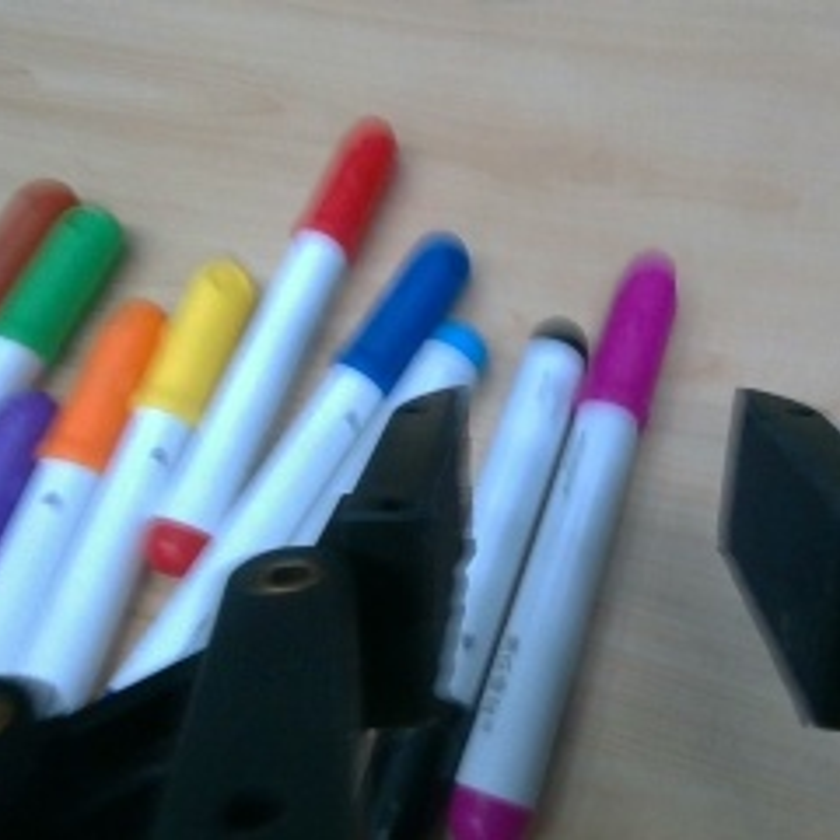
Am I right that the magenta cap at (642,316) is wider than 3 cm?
no
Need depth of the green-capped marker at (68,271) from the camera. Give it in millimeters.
about 200 mm
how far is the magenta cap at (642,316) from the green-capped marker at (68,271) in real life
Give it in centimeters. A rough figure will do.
about 15 cm
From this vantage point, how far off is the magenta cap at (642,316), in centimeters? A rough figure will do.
about 18 cm
